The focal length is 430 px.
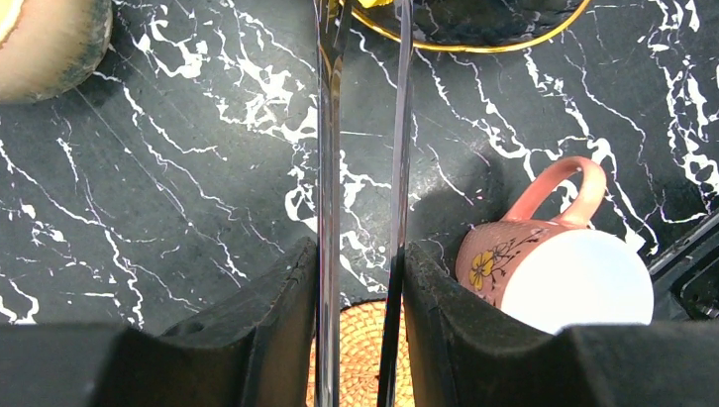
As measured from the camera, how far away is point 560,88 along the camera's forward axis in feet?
0.980

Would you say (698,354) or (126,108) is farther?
(126,108)

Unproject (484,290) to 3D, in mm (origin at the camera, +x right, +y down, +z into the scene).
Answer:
(65, 45, 220)

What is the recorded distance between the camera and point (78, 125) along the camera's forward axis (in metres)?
0.260

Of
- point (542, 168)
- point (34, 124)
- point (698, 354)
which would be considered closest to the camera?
point (698, 354)

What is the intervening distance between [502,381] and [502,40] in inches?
10.61

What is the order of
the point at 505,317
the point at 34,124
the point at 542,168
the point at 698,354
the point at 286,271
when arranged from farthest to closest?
the point at 542,168
the point at 34,124
the point at 286,271
the point at 505,317
the point at 698,354

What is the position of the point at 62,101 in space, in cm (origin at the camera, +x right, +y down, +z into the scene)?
(-17.9, -6.1, 25.7)

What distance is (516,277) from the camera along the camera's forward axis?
200 millimetres

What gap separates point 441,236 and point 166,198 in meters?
0.184

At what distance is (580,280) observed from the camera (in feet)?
0.675

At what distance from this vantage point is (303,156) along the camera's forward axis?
28.1cm

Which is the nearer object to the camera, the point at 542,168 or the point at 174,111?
the point at 174,111

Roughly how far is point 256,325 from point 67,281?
0.842 ft

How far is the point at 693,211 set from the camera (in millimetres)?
326

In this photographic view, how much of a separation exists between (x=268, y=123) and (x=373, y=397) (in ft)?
0.667

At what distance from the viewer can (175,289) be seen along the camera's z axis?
0.281m

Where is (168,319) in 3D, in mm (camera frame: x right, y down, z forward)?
(-125, 76, 283)

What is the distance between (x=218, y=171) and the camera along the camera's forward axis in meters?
0.275

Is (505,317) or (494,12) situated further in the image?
(494,12)

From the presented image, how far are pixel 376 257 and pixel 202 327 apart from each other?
8.86 inches

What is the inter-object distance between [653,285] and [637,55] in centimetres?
17.6

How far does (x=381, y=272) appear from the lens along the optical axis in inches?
11.75
